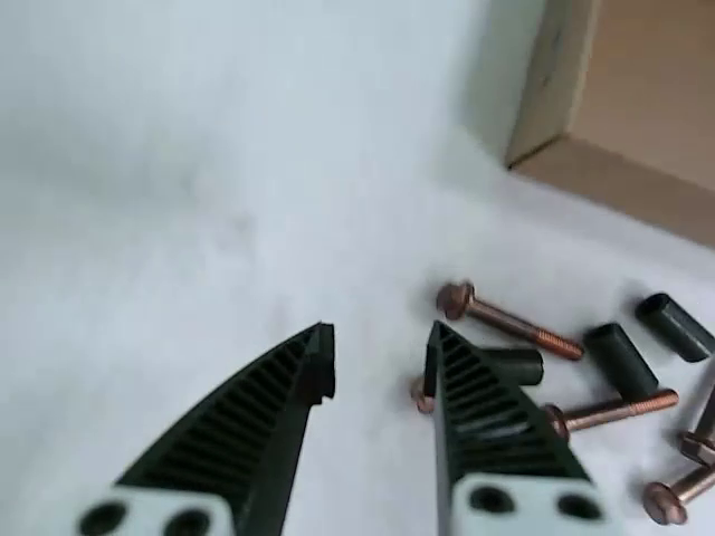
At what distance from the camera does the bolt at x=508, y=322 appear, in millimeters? 225 mm
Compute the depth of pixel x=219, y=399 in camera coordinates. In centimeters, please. 10.1 cm
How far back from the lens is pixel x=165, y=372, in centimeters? 21.2 cm
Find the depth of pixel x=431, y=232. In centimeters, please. 23.4 cm
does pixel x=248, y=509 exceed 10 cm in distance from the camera no
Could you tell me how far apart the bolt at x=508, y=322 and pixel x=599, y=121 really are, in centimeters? 11.4 cm
